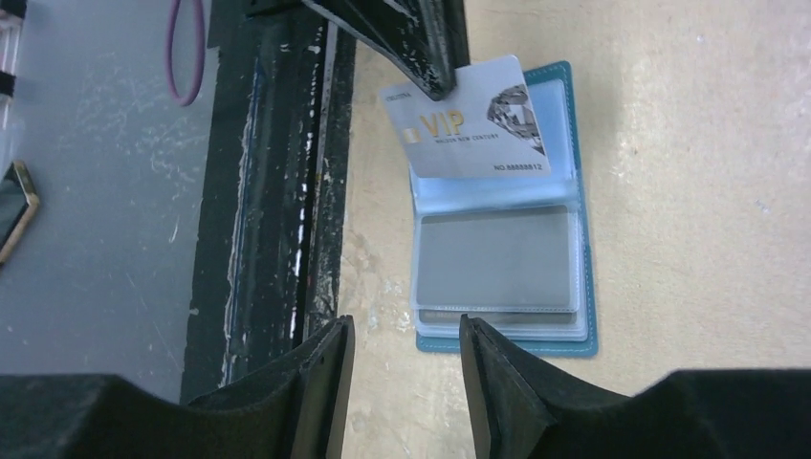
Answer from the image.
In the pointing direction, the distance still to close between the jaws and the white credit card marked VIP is 8.9 centimeters.
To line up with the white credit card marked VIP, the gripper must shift right.
